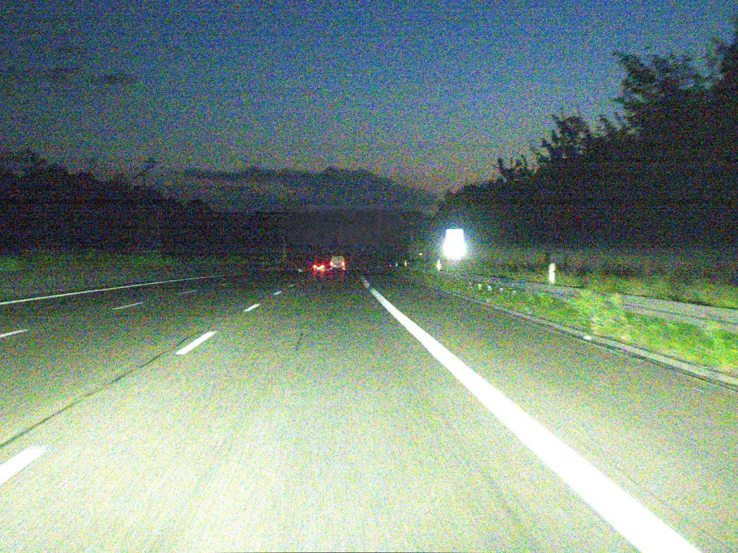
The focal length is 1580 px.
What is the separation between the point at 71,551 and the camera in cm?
791

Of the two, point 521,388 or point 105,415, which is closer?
point 105,415

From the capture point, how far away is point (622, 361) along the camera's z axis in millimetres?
22857

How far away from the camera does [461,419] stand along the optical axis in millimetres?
14557

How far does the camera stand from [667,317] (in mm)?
26623

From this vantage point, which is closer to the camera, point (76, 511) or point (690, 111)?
point (76, 511)

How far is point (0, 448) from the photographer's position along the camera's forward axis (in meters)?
11.8

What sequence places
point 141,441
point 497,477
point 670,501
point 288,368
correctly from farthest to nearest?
point 288,368 > point 141,441 > point 497,477 > point 670,501

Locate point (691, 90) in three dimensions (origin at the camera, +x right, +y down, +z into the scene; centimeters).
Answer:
(789, -453, 3890)

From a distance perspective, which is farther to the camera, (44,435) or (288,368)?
(288,368)

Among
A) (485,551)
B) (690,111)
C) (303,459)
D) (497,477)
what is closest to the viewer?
(485,551)

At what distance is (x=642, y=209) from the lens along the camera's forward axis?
42.6m

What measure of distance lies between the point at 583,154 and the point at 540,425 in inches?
1731

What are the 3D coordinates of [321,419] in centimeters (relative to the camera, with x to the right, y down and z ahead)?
(-42, 128, 1425)

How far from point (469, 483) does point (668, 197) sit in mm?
29367

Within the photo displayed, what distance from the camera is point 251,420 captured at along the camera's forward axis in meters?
14.2

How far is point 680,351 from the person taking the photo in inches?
914

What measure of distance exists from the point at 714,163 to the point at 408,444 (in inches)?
910

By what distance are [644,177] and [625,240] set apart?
316cm

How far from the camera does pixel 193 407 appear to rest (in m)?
15.1

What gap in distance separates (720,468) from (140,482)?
4.22m

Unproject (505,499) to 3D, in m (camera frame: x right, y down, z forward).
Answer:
(0.86, 1.38, 9.89)

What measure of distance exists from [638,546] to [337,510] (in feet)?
6.41
